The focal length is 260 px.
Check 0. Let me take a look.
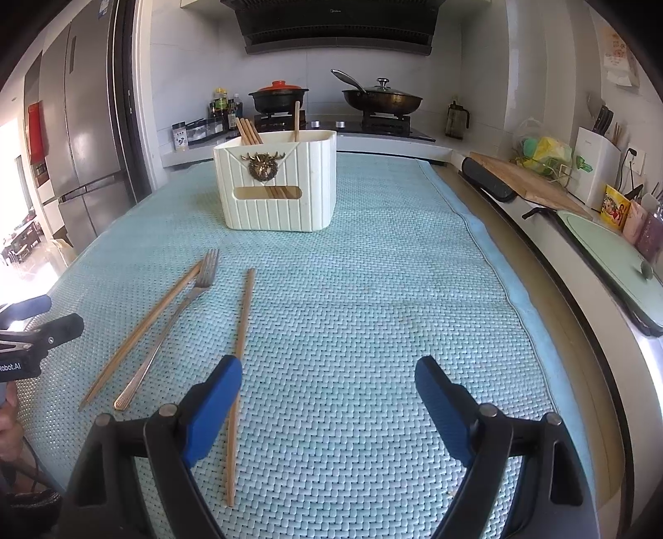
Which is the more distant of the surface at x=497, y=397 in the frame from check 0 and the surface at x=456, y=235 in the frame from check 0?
The surface at x=456, y=235 in the frame from check 0.

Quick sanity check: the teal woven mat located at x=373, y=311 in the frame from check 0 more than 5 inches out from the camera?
Yes.

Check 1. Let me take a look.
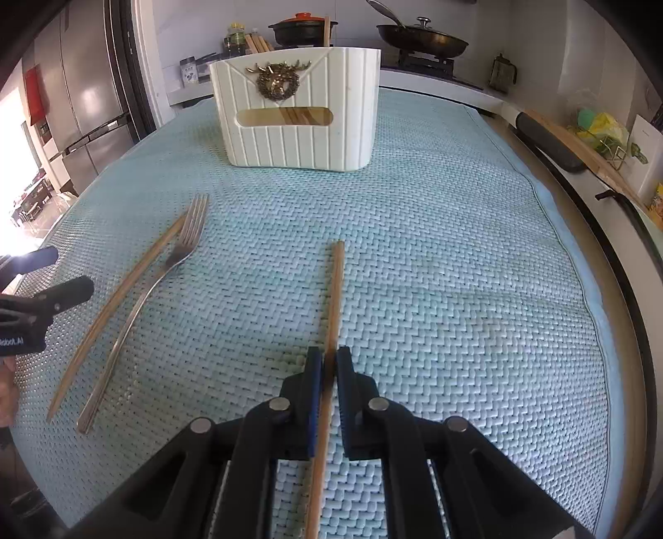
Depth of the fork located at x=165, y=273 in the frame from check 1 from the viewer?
Around 6.4 inches.

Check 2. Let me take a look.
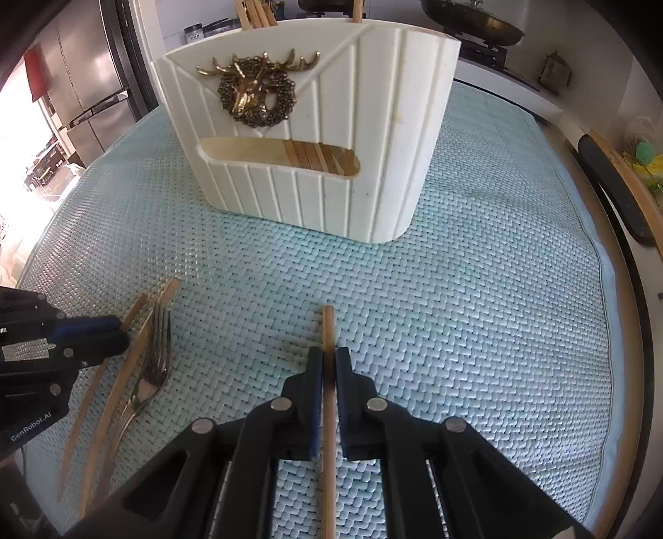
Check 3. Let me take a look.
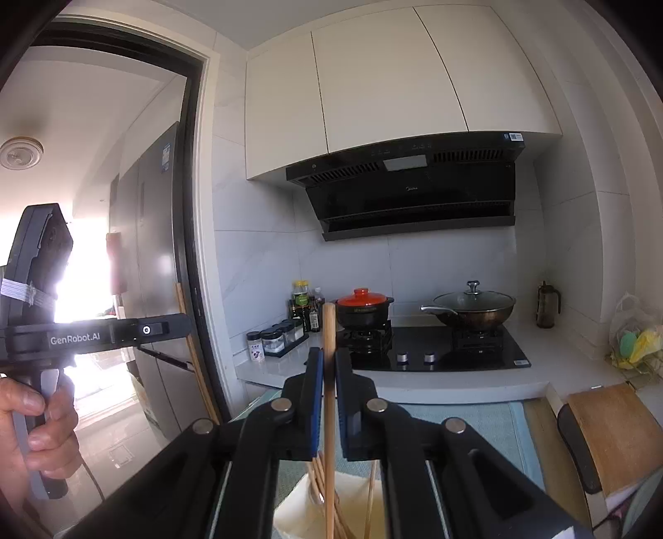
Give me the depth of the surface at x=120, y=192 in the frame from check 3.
Around 44.4 inches.

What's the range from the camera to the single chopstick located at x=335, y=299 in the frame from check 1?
Around 5.8 inches.

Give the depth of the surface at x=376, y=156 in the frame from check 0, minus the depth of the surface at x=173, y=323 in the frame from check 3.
19.6 inches.

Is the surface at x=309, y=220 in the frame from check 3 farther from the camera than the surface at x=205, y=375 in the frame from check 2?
Yes.

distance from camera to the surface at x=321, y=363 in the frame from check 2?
Around 4.2 inches.

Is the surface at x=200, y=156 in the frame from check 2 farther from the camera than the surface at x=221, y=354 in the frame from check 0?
No.

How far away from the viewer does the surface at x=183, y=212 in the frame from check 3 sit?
Around 30.4 inches.

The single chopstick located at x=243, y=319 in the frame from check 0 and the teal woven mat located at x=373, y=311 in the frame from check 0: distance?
Around 4.8 inches.

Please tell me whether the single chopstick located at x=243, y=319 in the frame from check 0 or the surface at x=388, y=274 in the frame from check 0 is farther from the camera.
The surface at x=388, y=274 in the frame from check 0.

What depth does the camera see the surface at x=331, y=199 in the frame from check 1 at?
Around 8.0 inches.

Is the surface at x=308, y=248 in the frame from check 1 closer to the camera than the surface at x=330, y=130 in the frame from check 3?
Yes.

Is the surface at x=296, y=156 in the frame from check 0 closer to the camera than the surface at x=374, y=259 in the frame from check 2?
No.

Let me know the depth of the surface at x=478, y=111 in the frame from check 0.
Around 29.5 inches.

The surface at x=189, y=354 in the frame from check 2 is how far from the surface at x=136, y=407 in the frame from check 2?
Around 2.1 inches.

